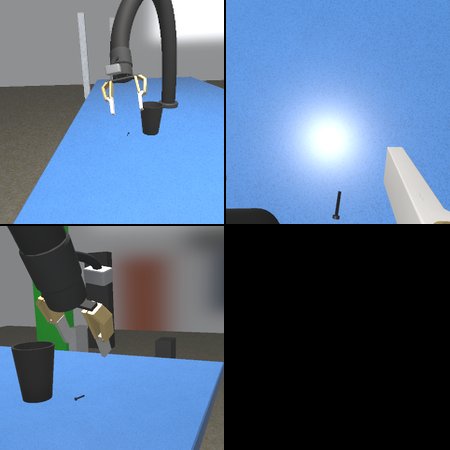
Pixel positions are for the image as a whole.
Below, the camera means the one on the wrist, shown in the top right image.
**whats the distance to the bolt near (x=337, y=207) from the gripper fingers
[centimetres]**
9.1 centimetres

